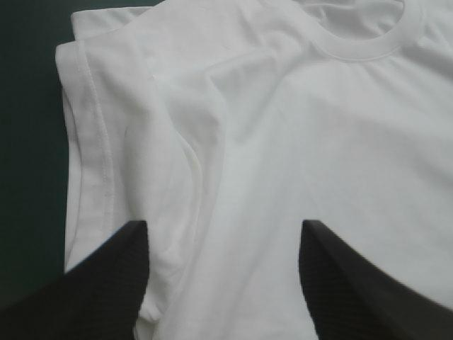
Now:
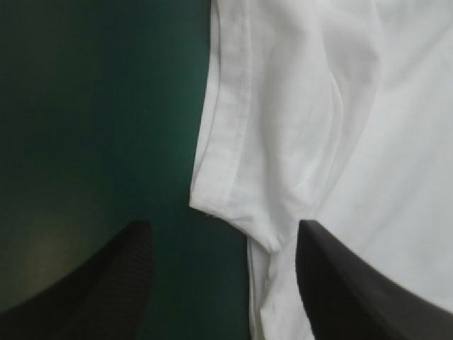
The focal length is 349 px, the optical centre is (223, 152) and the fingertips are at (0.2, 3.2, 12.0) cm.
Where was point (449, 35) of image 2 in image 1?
[280, 91]
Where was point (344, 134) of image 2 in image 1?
[204, 191]
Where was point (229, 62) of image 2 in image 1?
[88, 146]
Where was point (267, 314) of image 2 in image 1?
out of view
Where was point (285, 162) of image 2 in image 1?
[152, 231]
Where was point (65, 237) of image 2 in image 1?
out of view
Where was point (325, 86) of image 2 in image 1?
[177, 153]
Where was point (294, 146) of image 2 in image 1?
[158, 214]
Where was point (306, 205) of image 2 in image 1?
[178, 266]
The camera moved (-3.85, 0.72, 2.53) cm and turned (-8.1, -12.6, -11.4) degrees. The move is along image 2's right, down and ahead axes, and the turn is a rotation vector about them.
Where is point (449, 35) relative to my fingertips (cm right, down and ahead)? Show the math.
In image 1: (280, 91)
Lens distortion: small
With the camera's turn undone = (280, 91) rotated by (8.1, 12.6, 11.4) degrees = (384, 55)
Disparity in x = 384 - 449 = -65 px
Pixels from centre = 384 - 223 = 161 px
Depth = (focal length * move right - pixels from centre * move ahead) / disparity = (349 * (-3.85) - 161 * 2.53) / (-65) = (-1343.65 - 407.33) / (-65) = -1750.98 / (-65) = 26.9 cm
Right of the camera: about 17.2 cm
Down from the camera: about -8.9 cm
From the fingertips = (right, down, depth) - fingertips = (17.2, -8.9, 26.9) - (0.2, 3.2, 12.0) = (17.0, -12.1, 14.9) cm
Would the fingertips close on that exact spot? no
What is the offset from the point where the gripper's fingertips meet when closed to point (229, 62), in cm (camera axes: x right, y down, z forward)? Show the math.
In image 1: (88, 146)
Lens distortion: small
With the camera's turn undone = (88, 146) rotated by (8.1, 12.6, 11.4) degrees = (177, 80)
Disparity in x = 177 - 229 = -52 px
Pixels from centre = 177 - 223 = -46 px
Depth = (focal length * move right - pixels from centre * move ahead) / disparity = (349 * (-3.85) - (-46) * 2.53) / (-52) = (-1343.65 - (-116.38)) / (-52) = -1227.27 / (-52) = 23.6 cm
Right of the camera = (x - centre x) * depth / focal length = (229 - 223) * 23.6 / 349 = 0.4 cm
Down from the camera = (y - centre y) * depth / focal length = (62 - 152) * 23.6 / 349 = -6.1 cm
From the fingertips = (right, down, depth) - fingertips = (0.4, -6.1, 23.6) - (0.2, 3.2, 12.0) = (0.2, -9.3, 11.6) cm
Would the fingertips close on that exact spot? no
